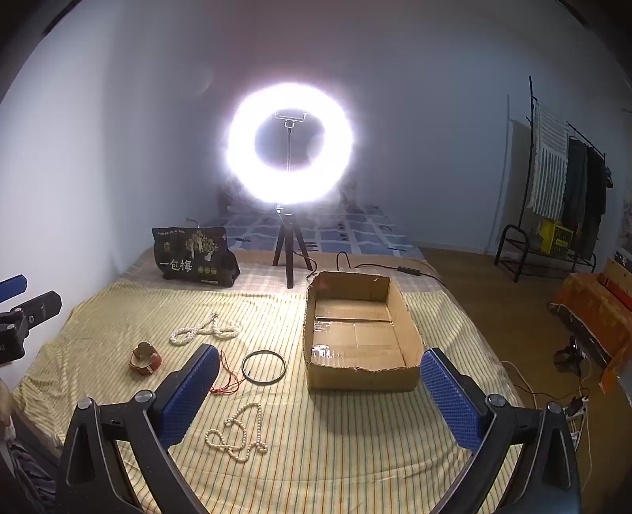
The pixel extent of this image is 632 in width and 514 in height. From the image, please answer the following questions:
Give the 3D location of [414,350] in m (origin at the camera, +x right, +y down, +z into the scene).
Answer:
(0.151, 0.119, 0.349)

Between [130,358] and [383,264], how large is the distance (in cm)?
70.3

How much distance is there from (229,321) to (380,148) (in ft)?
5.413

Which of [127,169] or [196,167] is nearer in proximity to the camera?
[127,169]

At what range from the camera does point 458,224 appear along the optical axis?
1.822 m

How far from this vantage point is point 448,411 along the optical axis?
0.074 metres

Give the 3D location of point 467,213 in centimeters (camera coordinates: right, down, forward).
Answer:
(129.0, -52.8, 176.5)

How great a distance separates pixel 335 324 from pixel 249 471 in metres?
0.308

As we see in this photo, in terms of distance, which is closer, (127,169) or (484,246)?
(127,169)

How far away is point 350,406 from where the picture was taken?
0.983ft

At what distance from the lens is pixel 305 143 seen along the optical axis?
49.8 cm

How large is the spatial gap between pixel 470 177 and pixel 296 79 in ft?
5.153

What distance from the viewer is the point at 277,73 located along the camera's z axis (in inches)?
51.55

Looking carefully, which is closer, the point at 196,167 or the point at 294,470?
the point at 294,470

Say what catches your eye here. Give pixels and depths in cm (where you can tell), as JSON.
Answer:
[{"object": "yellow striped bedsheet", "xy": [356, 455], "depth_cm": 23.2}, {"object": "lit ring light", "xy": [290, 142]}]

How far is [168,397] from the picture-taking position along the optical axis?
64mm

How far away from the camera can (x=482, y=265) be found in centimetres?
167.2

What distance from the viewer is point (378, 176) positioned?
168.4 centimetres
